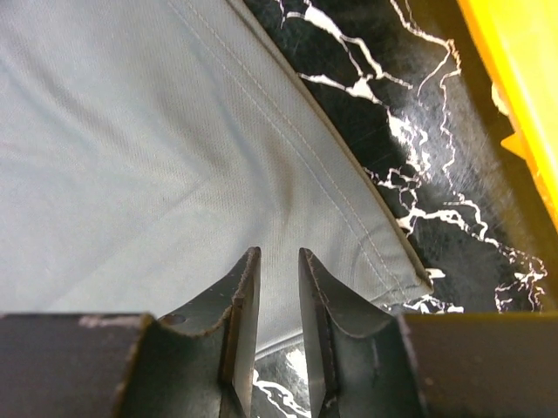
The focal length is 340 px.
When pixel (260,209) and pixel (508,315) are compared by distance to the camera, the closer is pixel (508,315).
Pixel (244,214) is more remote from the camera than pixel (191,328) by 4.4 in.
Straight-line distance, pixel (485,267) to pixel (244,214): 4.9 in.
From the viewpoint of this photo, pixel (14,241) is 8.9 in away.
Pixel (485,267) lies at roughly 6.6 in from the camera.
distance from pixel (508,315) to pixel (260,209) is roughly 5.8 in
